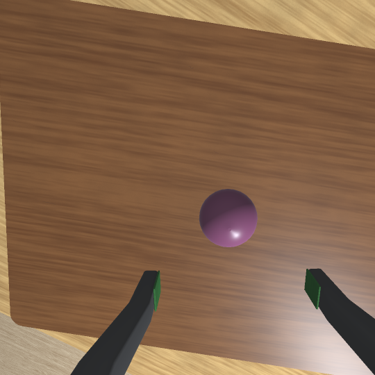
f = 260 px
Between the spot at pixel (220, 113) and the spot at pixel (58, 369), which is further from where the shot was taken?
spot at pixel (58, 369)
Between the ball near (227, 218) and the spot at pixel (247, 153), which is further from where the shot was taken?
spot at pixel (247, 153)
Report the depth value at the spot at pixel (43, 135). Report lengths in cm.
28.1
